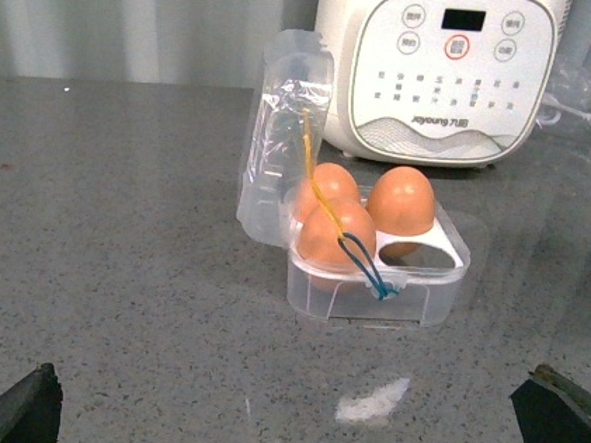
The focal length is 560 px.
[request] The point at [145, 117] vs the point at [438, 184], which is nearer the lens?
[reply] the point at [438, 184]
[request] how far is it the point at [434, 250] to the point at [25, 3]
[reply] 62.4 centimeters
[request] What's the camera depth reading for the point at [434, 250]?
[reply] 35.5 centimeters
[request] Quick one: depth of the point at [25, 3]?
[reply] 70.1 centimeters
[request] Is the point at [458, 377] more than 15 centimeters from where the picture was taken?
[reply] yes
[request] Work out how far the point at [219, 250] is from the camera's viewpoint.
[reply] 38.0 centimeters
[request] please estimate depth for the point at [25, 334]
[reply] 28.3 centimeters
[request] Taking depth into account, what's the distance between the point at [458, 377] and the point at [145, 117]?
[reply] 46.4 centimeters
